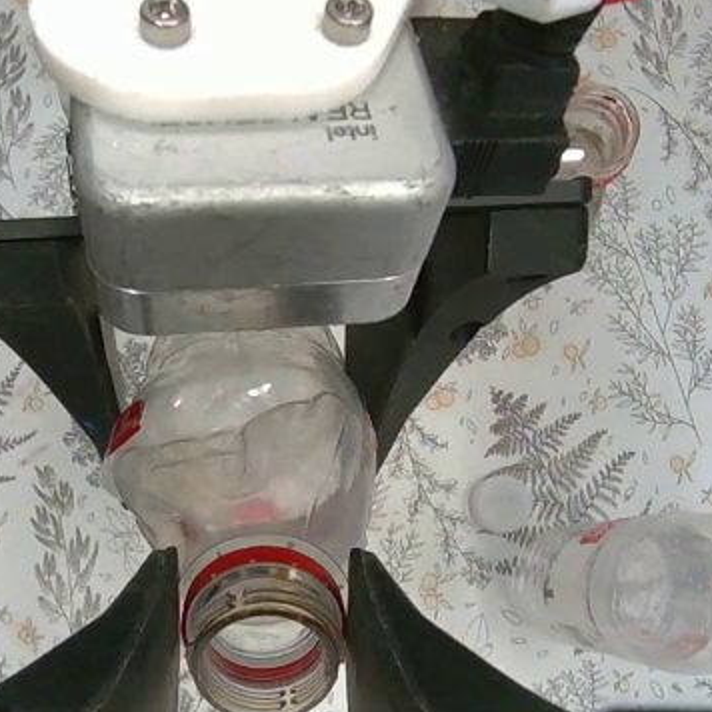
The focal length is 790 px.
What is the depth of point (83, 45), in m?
0.091
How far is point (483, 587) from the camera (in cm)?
44.0
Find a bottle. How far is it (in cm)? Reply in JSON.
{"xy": [243, 449], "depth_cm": 17.2}
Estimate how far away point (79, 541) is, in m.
0.436
